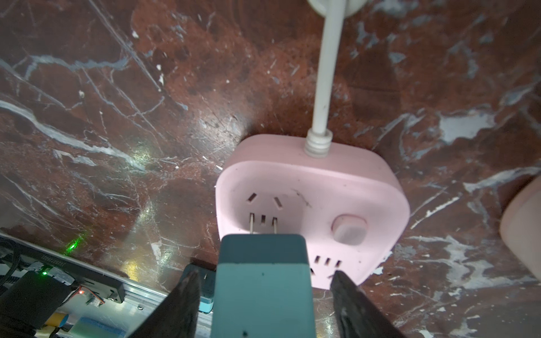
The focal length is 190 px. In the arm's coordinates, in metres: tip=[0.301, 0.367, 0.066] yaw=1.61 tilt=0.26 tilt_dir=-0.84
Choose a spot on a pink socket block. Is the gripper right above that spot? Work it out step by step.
Pink socket block: pixel (337, 187)
Where the gripper would land: (269, 236)
Gap right in the picture ~ 0.031 m
Gap up in the picture ~ 0.039 m
Picture right, in the arm's axes = (cos(yaw), sin(yaw)) = (cos(1.61), sin(1.61)) = (-0.039, 0.999)
Picture up, in the arm's axes = (-sin(yaw), cos(yaw)) = (-0.999, -0.039)
Move = gap right * picture right + gap up * picture up = 0.031 * (-0.039, 0.999) + 0.039 * (-0.999, -0.039) = (-0.040, 0.029) m
Goal = tip + move = (0.301, 0.367) + (-0.040, 0.029) = (0.261, 0.396) m
Length of the move = sqrt((-0.040)**2 + 0.029**2) = 0.049 m
Lined up (within 0.02 m)? 0.049 >= 0.02, so no
